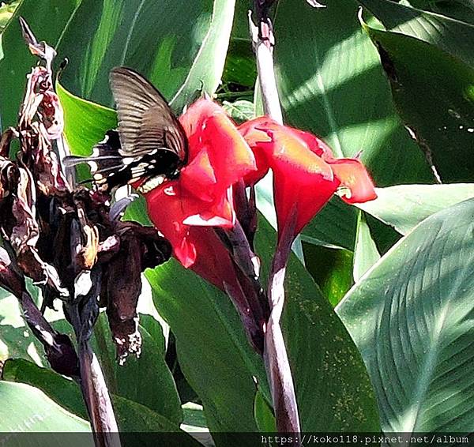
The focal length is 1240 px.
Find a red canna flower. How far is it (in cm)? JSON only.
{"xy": [250, 164], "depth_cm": 48.5}
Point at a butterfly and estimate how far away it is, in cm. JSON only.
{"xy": [137, 138], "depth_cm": 50.0}
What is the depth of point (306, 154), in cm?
50.9
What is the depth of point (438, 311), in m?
0.73
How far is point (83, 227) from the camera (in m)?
0.48
